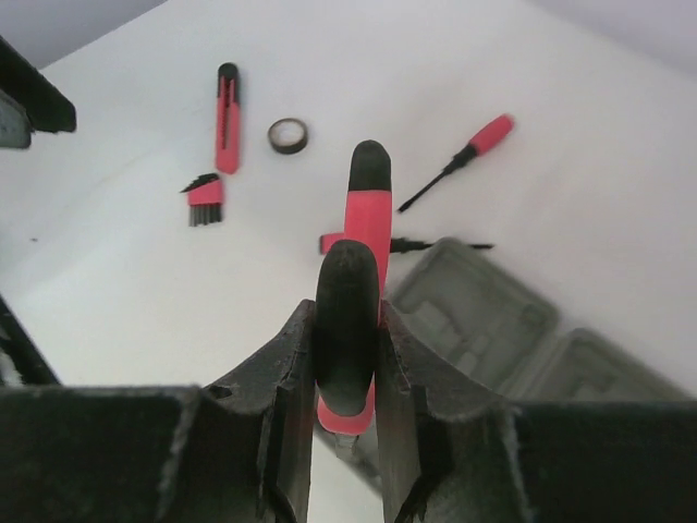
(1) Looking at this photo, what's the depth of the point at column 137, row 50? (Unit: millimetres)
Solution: about 548 millimetres
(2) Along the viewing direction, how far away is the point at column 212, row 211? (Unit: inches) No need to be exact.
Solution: about 17 inches
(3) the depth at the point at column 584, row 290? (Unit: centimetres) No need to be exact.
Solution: about 38 centimetres
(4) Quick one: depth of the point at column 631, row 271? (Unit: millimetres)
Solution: about 385 millimetres
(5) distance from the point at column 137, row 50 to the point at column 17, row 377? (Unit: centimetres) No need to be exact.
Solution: about 42 centimetres
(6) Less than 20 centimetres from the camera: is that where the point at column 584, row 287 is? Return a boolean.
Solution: false
